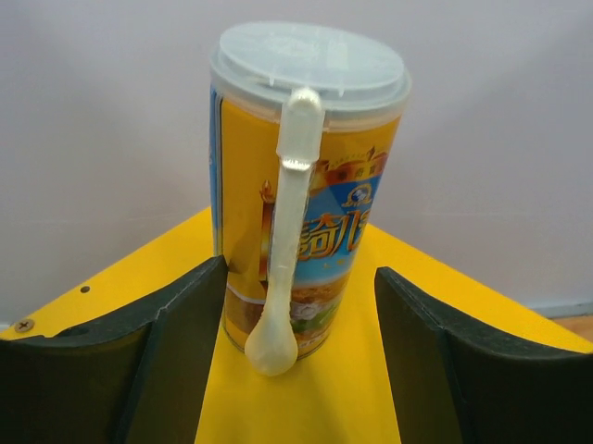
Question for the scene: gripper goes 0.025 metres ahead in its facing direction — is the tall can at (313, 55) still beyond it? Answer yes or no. yes
